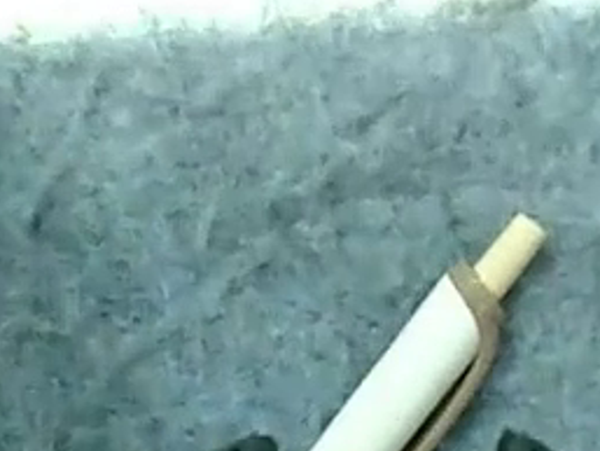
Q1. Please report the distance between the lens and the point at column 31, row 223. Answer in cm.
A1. 16.7 cm

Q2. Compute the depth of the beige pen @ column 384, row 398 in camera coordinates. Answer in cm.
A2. 14.9 cm

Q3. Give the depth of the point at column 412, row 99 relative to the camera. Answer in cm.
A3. 15.1 cm

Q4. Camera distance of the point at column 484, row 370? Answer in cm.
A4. 15.0 cm

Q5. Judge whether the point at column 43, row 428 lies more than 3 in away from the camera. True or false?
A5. True

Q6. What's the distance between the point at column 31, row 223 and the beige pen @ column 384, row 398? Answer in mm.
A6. 62 mm

